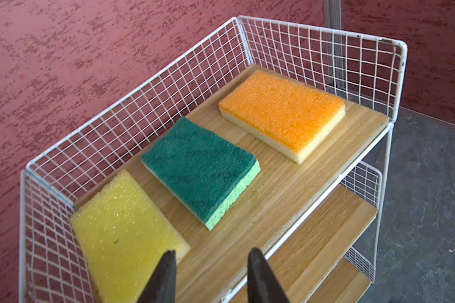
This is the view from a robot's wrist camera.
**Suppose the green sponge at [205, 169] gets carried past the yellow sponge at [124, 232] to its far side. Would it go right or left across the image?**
left

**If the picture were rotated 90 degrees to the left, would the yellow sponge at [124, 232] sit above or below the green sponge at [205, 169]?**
below

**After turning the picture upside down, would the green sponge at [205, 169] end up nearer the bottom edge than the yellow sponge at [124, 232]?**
yes

